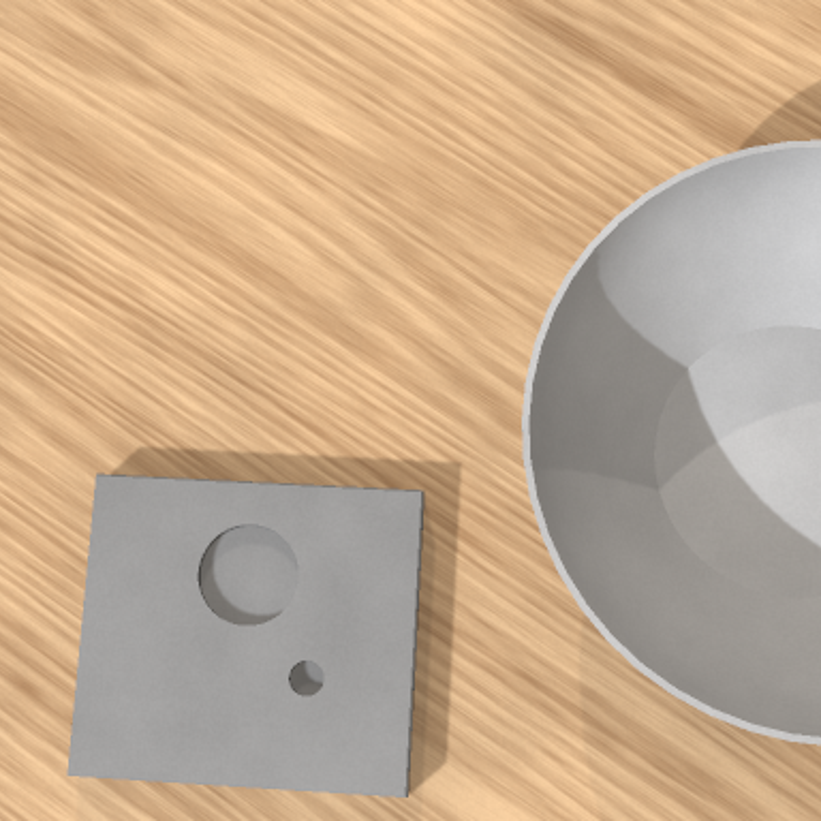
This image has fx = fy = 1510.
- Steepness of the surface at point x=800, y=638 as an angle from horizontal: 40 degrees
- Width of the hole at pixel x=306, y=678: 8 millimeters
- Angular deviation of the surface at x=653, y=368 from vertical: 51 degrees
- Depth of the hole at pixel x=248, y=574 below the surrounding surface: 3 millimeters
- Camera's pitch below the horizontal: 79 degrees
